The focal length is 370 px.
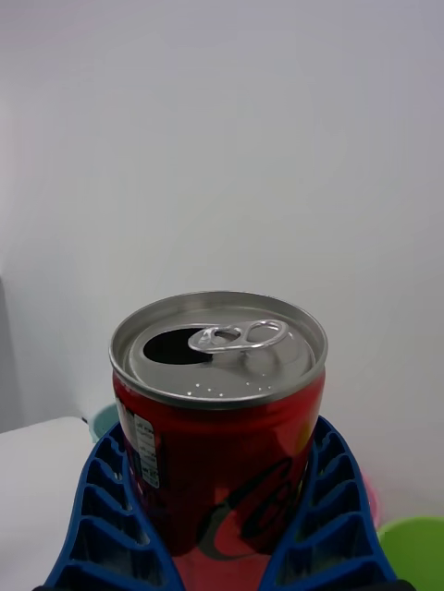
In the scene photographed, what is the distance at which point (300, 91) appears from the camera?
0.467 metres

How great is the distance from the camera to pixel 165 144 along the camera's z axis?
2.116 feet

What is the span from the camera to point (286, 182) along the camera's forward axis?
48.7 cm

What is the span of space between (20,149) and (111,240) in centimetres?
57.5

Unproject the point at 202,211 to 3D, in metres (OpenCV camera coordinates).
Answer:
(-0.026, -0.142, 0.593)

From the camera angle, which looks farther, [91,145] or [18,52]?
[18,52]

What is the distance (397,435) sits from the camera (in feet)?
1.308

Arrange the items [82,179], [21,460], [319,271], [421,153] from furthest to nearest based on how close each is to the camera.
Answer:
[82,179], [21,460], [319,271], [421,153]

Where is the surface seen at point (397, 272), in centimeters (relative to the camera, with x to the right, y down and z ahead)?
(19.6, -2.8, 39.7)

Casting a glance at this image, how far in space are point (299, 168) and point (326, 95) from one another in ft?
0.296

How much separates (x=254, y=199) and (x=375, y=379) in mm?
288

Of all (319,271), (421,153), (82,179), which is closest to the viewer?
(421,153)

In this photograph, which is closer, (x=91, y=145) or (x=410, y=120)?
(x=410, y=120)

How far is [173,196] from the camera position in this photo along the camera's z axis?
2.092ft

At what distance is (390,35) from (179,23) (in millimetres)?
368

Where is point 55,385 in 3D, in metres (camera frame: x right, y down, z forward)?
(-0.451, 0.243, 1.005)

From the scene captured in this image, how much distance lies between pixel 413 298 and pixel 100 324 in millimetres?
648

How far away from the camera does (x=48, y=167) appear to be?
0.962m

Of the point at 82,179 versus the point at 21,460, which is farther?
the point at 82,179

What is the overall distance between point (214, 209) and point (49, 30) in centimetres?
75.7

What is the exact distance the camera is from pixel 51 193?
960 millimetres

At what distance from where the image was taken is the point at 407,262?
38.9cm

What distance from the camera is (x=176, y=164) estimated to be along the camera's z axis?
2.060ft
